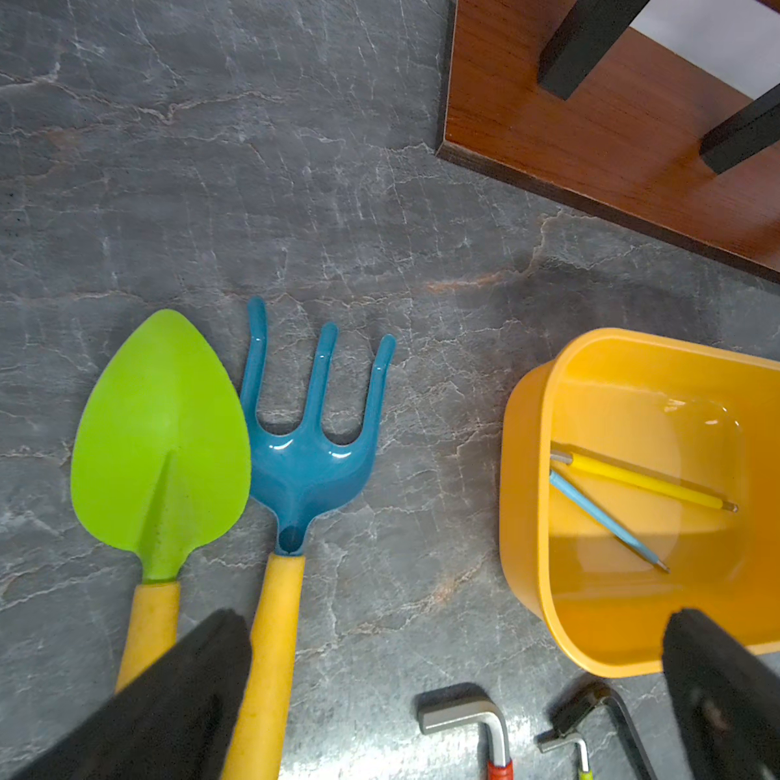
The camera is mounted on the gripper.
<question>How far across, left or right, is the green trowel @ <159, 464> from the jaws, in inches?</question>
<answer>I'd say 5.2 inches to the left.</answer>
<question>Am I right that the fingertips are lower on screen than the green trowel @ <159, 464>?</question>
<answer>Yes.</answer>
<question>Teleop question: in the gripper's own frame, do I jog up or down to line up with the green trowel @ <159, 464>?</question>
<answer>You'd move down.</answer>
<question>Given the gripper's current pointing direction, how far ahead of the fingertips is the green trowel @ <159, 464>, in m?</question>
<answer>0.102 meters.</answer>
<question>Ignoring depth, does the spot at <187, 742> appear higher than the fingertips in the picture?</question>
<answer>No.</answer>
